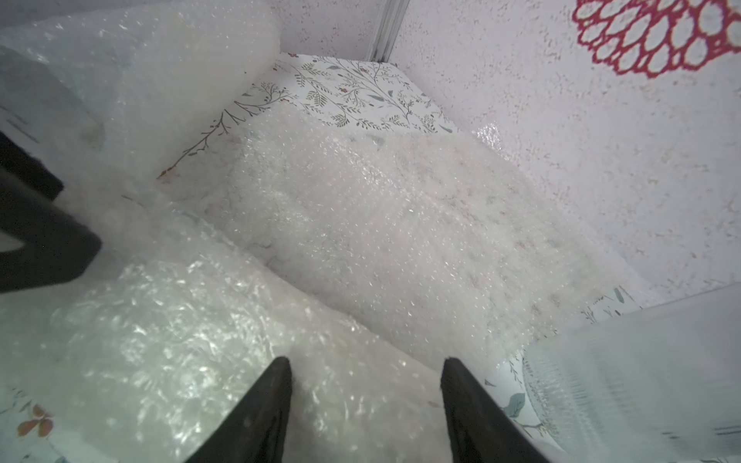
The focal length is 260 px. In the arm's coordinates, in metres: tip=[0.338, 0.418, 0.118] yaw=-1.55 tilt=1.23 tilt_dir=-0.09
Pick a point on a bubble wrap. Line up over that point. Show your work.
Bubble wrap: at (402, 225)
Where the gripper would land: (322, 420)
Offset right in the picture ~ 0.068 m
Offset up in the picture ~ 0.171 m
Picture right, in the arm's axes = (cos(yaw), sin(yaw)) = (cos(-1.55), sin(-1.55)) = (0.021, -1.000)
Picture up, in the arm's axes = (-sin(yaw), cos(yaw)) = (1.000, 0.021)
Move = offset right * picture right + offset up * picture up = 0.068 * (0.021, -1.000) + 0.171 * (1.000, 0.021) = (0.172, -0.064) m
Target = tip + move = (0.338, 0.418) + (0.172, -0.064) = (0.510, 0.354) m
Distance to move = sqrt(0.172**2 + (-0.064)**2) = 0.184 m
Lined up before the move (within 0.02 m)? 0.184 >= 0.02, so no
